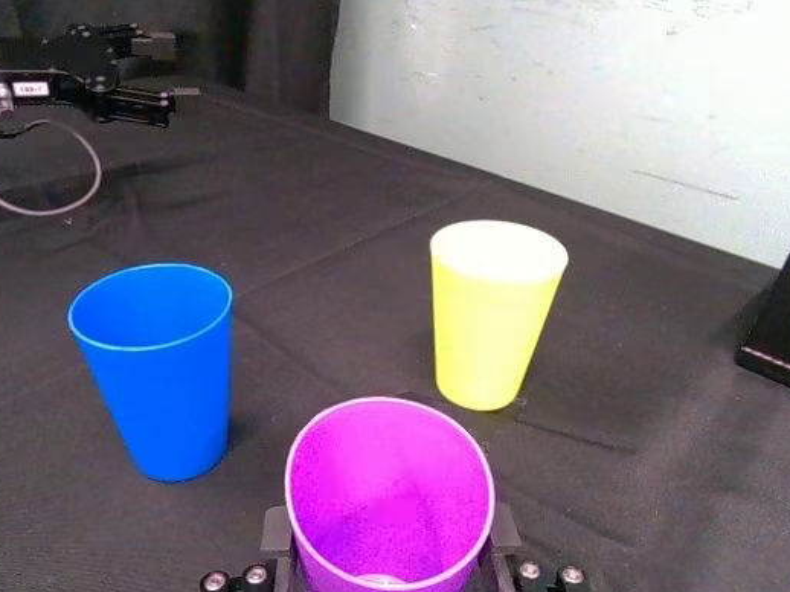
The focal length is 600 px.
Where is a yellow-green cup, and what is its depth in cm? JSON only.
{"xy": [493, 313], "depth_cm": 26.8}
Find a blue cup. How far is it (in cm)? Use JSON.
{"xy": [154, 366], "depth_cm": 22.0}
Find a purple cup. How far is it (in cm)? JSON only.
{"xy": [389, 495], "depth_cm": 19.2}
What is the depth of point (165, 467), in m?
0.26
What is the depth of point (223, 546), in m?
0.24
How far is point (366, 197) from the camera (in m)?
0.54
